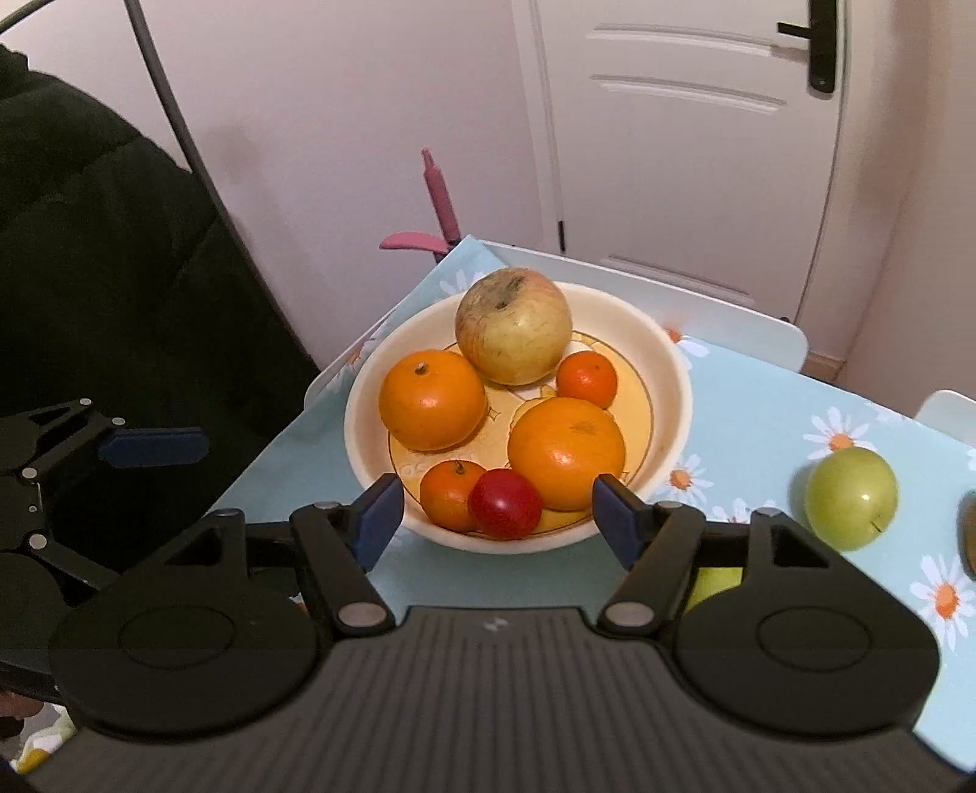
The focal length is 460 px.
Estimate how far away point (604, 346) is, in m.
0.303
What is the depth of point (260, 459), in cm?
25.9
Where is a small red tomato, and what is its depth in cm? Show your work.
Location: (503, 502)
Endpoints: (474, 485), (535, 526)
Size in pixels = √((535 − 474)² + (526 − 485)²) = 73 px
Actual size ≈ 3.2 cm
Depth = focal length × actual size ÷ size in pixels = 460 × 3.2 ÷ 73 = 20.2 cm
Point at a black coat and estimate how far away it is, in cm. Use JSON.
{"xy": [133, 304], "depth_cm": 35.0}
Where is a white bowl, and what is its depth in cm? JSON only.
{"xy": [601, 315], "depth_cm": 30.1}
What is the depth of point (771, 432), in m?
0.243
